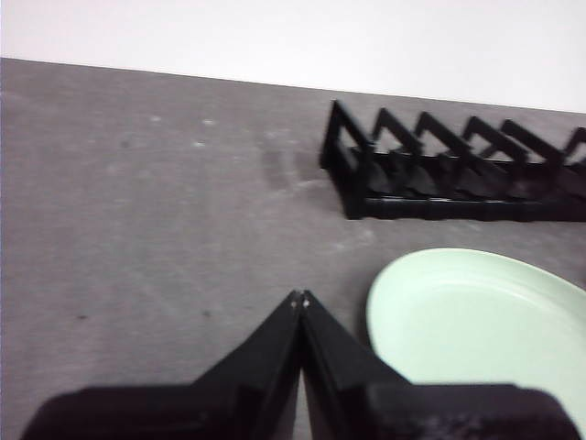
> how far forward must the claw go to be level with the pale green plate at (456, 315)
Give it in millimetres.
159 mm
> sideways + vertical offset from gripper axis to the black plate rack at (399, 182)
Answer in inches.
3.7 in right / 1.4 in down
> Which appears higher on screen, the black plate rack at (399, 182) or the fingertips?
the black plate rack at (399, 182)
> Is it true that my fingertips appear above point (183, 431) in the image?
yes
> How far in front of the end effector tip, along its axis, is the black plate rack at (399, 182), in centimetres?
28.2 cm
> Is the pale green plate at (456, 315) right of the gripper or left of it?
right
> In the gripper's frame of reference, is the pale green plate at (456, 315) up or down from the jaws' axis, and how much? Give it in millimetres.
103 mm down
